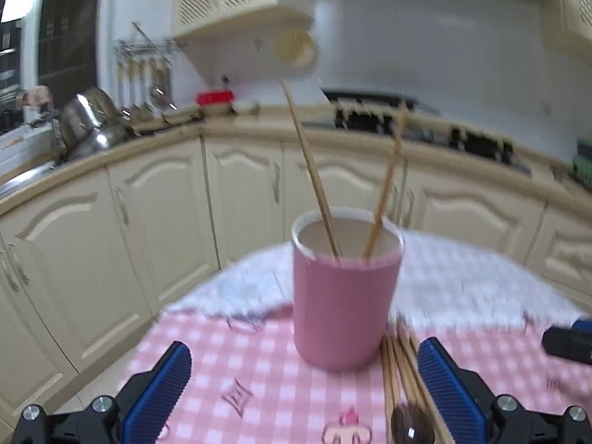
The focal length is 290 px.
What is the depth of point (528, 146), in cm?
87.5
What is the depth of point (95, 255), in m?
0.808
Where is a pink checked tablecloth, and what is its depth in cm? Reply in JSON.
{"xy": [263, 417], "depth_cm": 19.4}
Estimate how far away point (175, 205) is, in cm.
106.6
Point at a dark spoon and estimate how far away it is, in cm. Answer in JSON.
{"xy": [413, 437], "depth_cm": 15.3}
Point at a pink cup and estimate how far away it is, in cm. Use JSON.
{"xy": [342, 296], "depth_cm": 18.6}
